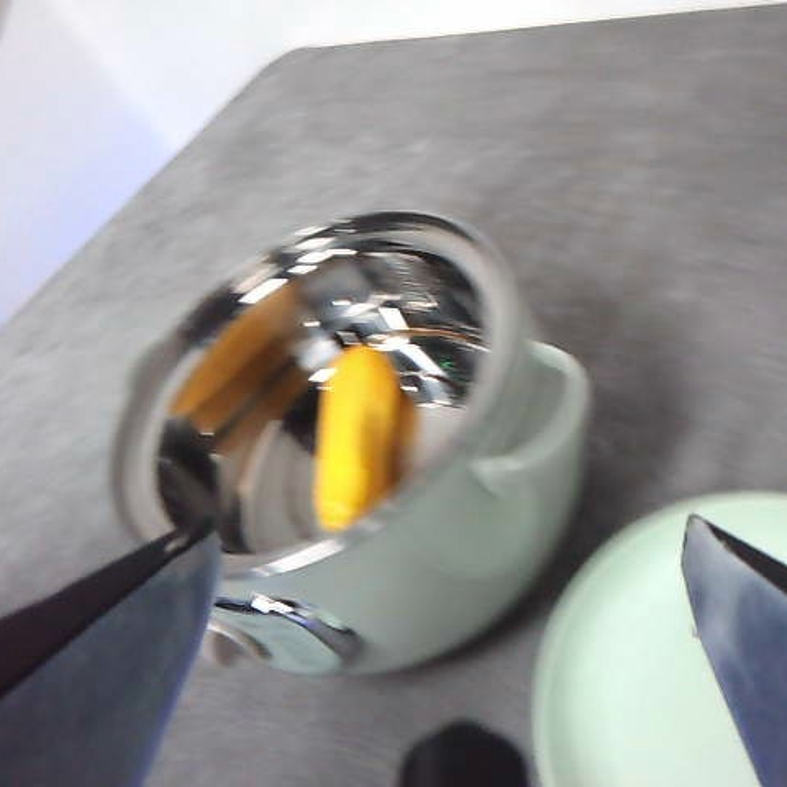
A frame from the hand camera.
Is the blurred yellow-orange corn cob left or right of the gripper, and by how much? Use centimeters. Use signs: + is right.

-5.1

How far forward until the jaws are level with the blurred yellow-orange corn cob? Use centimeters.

26.0

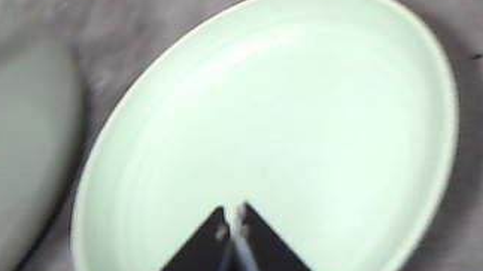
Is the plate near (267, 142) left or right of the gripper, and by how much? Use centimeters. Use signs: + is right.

1.7

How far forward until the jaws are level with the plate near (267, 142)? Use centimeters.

19.0

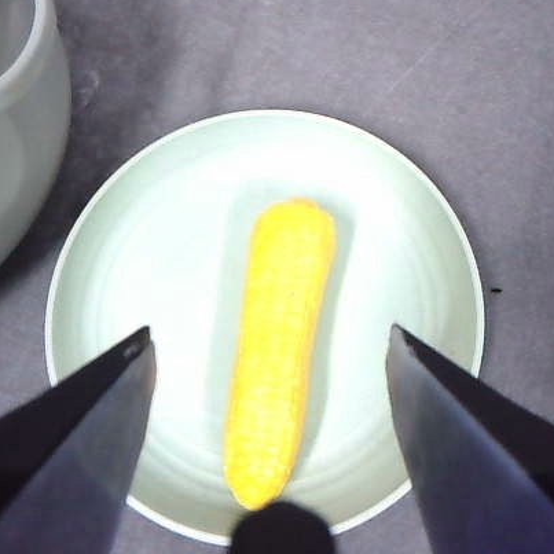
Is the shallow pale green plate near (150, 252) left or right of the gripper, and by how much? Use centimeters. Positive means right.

-6.2

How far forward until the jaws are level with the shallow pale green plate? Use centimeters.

17.6

